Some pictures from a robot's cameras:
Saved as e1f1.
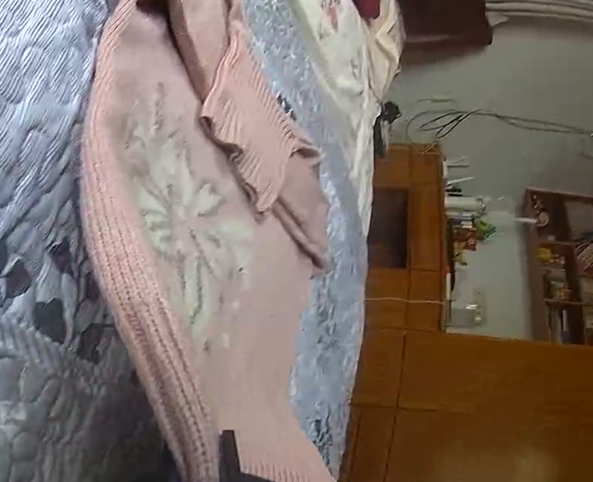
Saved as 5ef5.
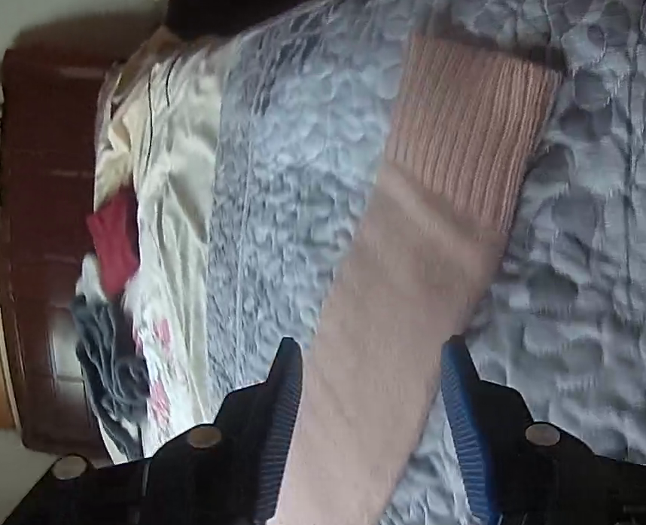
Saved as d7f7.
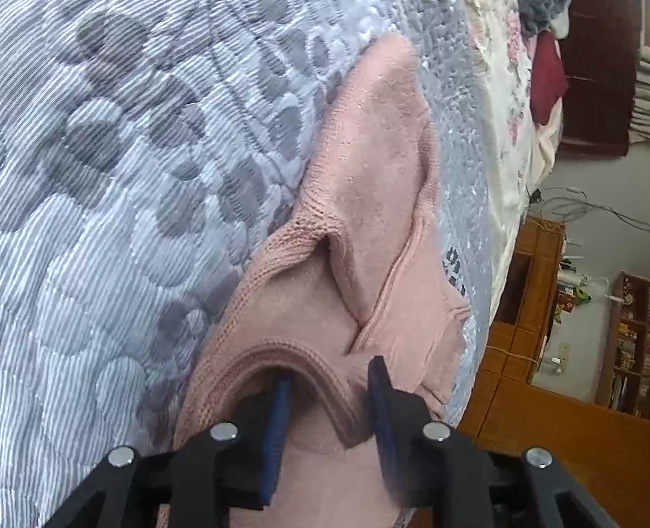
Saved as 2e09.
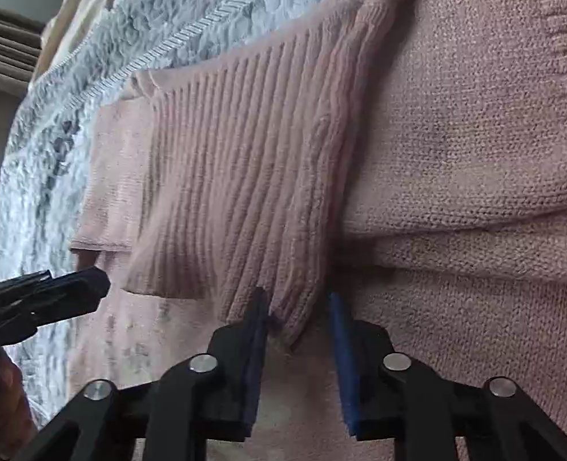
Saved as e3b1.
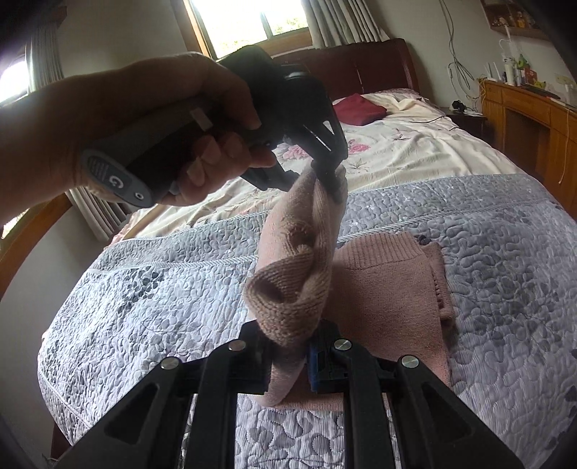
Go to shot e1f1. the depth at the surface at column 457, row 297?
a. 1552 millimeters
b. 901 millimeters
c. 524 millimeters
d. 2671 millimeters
d.

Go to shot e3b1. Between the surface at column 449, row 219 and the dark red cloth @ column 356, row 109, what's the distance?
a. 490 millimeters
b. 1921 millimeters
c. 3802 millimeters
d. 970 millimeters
d.

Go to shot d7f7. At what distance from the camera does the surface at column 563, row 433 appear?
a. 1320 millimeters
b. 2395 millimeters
a.

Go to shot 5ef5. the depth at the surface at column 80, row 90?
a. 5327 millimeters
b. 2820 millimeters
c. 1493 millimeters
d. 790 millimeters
c.

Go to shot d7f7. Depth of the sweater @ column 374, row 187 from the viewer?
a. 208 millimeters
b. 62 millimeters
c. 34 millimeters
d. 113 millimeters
a.

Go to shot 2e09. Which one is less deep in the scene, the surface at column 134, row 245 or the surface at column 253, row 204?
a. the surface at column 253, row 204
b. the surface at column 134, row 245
a.

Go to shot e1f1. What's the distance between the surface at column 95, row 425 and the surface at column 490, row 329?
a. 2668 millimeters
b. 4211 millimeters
a.

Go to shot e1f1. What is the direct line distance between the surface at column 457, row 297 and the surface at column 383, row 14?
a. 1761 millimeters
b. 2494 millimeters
a.

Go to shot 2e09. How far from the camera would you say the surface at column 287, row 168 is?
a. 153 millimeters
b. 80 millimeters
a.

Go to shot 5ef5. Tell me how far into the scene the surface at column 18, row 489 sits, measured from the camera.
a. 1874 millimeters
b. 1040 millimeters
a.

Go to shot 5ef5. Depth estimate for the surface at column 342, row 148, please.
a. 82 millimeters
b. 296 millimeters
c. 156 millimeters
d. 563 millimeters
b.

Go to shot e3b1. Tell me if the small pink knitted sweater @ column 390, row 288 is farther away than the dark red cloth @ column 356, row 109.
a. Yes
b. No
b.

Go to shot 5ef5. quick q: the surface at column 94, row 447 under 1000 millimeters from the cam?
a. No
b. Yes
a.

